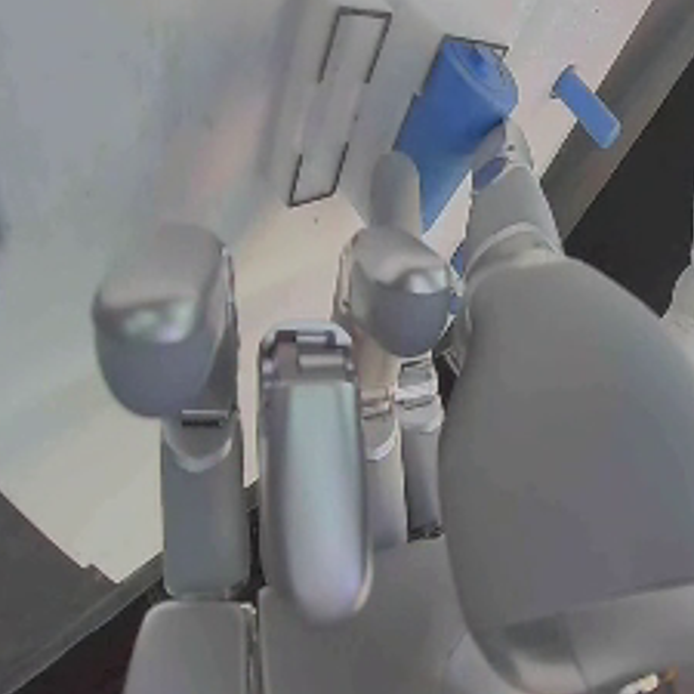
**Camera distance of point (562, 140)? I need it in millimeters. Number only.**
287

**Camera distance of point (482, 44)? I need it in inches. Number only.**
4.4

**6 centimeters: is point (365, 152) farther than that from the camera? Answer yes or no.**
Yes

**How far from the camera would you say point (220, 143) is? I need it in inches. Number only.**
4.4

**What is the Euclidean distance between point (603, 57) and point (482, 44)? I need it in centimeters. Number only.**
18.4

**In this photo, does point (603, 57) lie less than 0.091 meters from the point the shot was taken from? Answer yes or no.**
No

